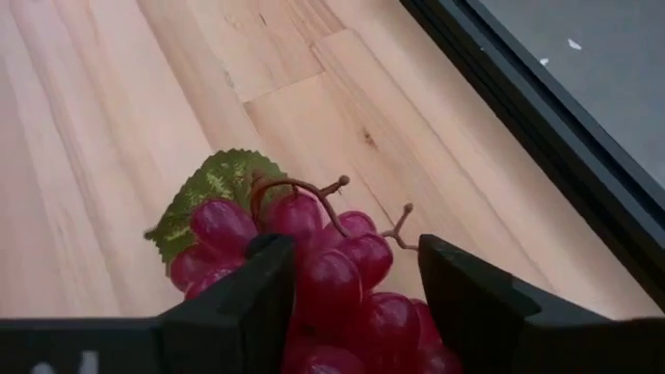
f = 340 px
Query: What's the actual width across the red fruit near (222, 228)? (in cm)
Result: ~1.9 centimetres
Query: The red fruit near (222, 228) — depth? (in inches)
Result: ~4.0 inches
